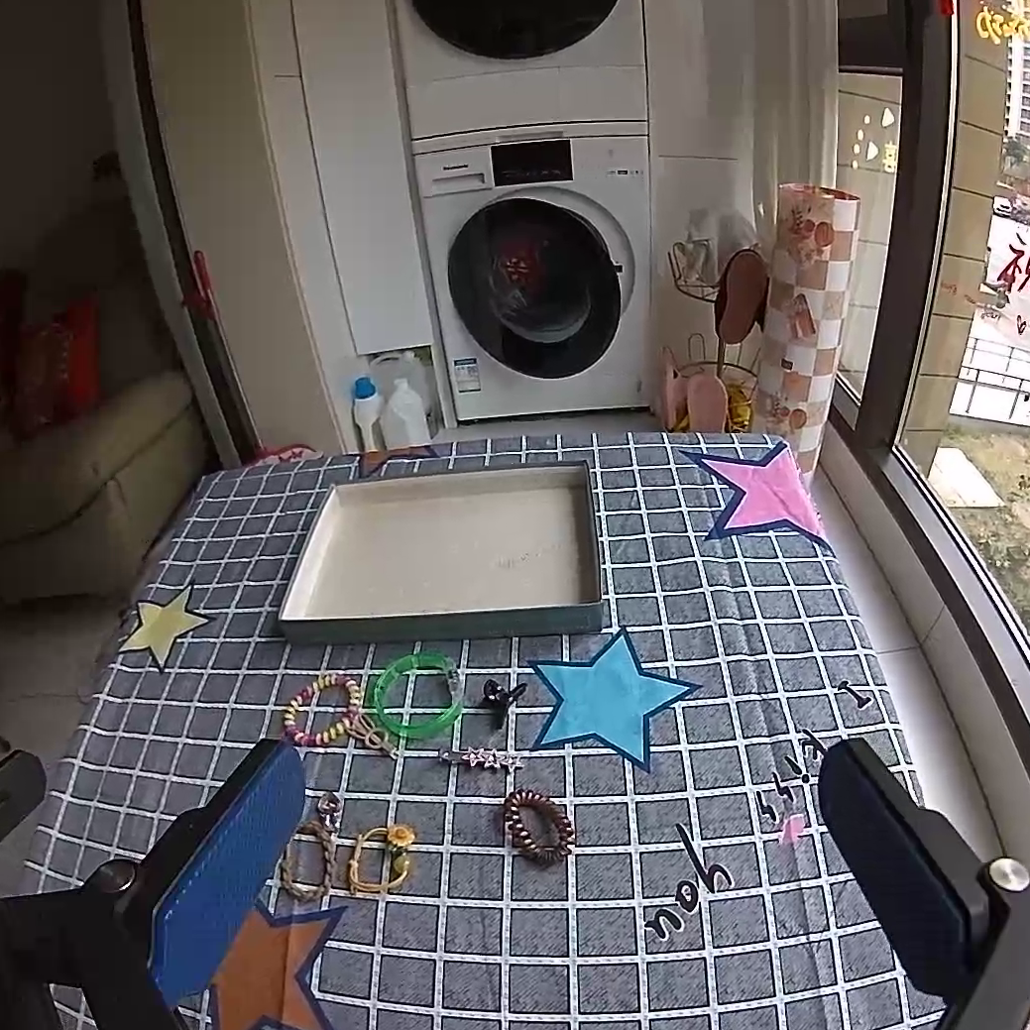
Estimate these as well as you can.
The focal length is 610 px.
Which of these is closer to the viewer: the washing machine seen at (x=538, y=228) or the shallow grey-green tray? I'd say the shallow grey-green tray.
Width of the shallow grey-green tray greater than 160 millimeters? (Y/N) Y
